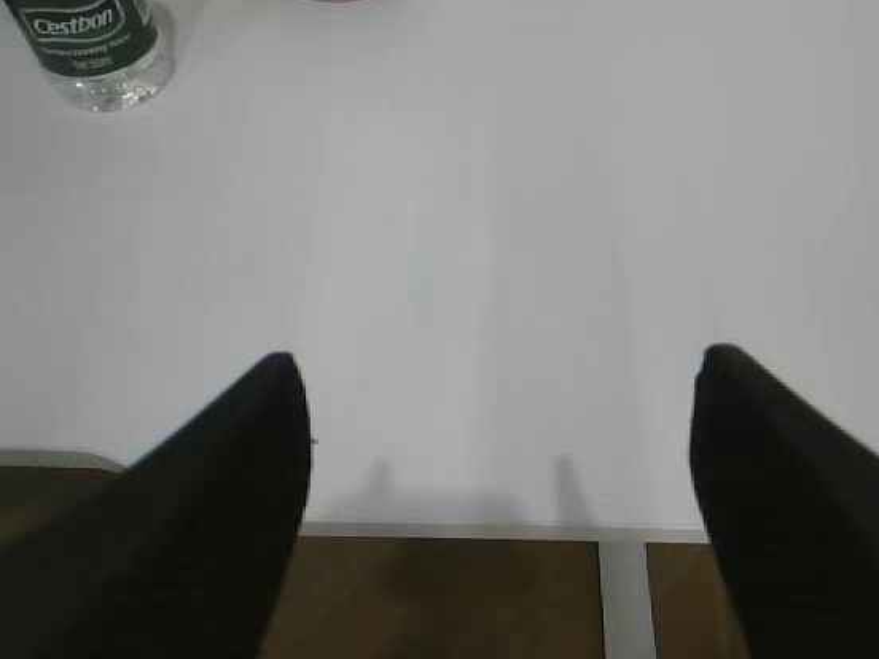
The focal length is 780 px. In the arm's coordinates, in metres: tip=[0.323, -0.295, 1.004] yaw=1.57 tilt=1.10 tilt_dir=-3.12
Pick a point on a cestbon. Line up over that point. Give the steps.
Cestbon: at (88, 15)
Spot straight below the gripper: (522, 653)
Gap right in the image ≈ -0.176 m
Gap up in the image ≈ 0.233 m
Image right, in the arm's axes = (cos(yaw), sin(yaw)) = (cos(1.57), sin(1.57)) = (0.001, 1.000)
Image up, in the arm's axes = (-sin(yaw), cos(yaw)) = (-1.000, 0.001)
Move = gap right * image right + gap up * image up = -0.176 * (0.001, 1.000) + 0.233 * (-1.000, 0.001) = (-0.233, -0.176) m
Goal = tip + move = (0.323, -0.295) + (-0.233, -0.176) = (0.090, -0.471) m
Distance to move = sqrt((-0.233)^2 + (-0.176)^2) = 0.292 m
Already lined up (within 0.02 m)? 0.292 >= 0.02, so no
